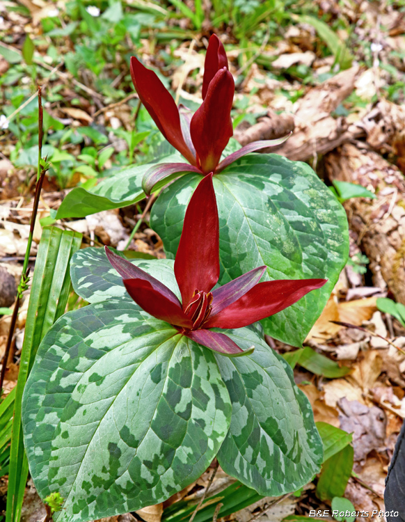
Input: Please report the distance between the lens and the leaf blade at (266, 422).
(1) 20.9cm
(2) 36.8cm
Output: (1) 20.9cm
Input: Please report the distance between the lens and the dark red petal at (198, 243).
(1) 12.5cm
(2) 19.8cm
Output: (2) 19.8cm
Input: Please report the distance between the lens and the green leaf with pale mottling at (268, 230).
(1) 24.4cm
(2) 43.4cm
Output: (1) 24.4cm
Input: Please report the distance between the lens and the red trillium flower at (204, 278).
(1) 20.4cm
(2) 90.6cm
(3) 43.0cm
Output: (1) 20.4cm
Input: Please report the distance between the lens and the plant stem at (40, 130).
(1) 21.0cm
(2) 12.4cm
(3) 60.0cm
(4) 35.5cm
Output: (1) 21.0cm
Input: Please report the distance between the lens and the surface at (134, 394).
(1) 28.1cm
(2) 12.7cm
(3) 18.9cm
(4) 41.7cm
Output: (3) 18.9cm
